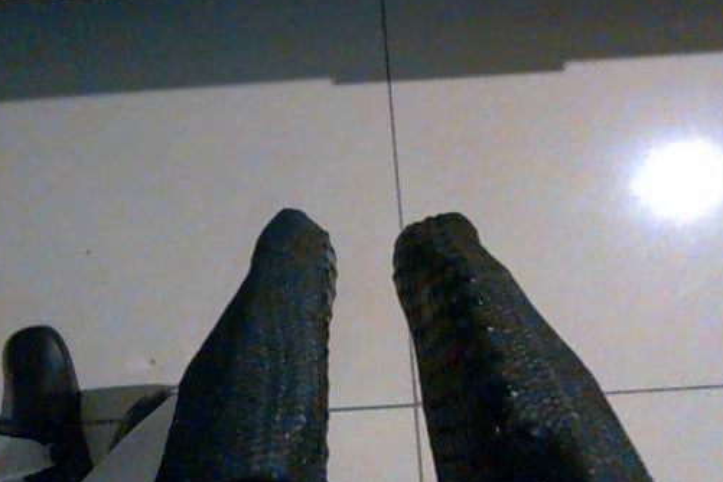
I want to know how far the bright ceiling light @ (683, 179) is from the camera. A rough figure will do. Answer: 67 centimeters.
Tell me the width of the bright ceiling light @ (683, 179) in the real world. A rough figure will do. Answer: 10 centimeters.
